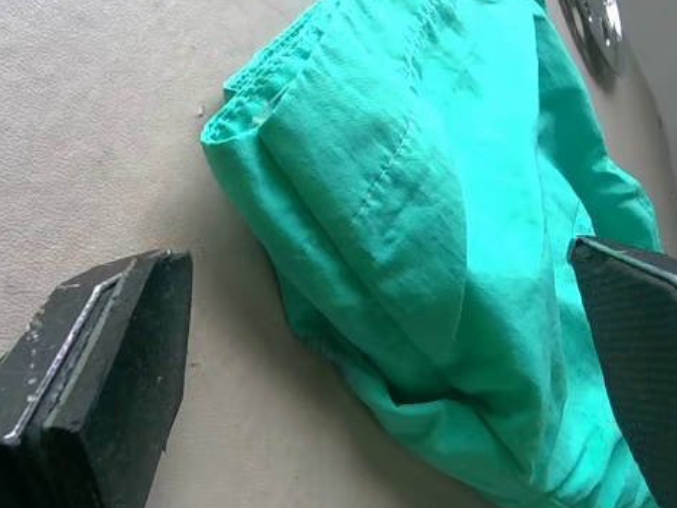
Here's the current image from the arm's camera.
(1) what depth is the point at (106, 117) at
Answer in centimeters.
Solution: 9.8
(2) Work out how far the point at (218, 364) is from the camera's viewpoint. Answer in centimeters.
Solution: 10.5
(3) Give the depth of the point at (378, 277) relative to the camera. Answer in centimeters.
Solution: 10.6
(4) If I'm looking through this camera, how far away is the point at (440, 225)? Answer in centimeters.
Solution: 11.0
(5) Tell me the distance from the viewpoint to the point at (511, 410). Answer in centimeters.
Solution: 12.7
